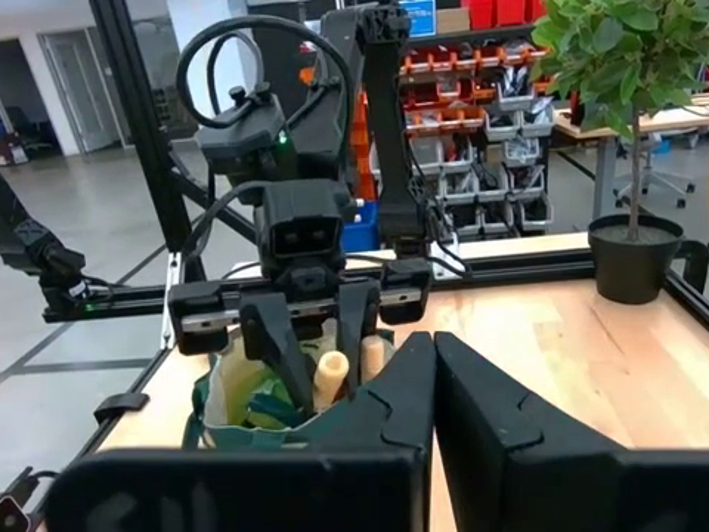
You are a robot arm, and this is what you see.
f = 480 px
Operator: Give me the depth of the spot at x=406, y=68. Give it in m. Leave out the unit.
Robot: 2.315
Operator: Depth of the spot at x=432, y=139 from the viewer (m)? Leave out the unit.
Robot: 2.400
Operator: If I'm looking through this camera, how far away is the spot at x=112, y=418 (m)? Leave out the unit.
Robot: 0.592
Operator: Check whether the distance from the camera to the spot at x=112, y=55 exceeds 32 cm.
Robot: yes
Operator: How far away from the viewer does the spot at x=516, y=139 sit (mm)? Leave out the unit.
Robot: 2260
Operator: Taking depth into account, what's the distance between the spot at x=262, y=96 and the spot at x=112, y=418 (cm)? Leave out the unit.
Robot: 44.4
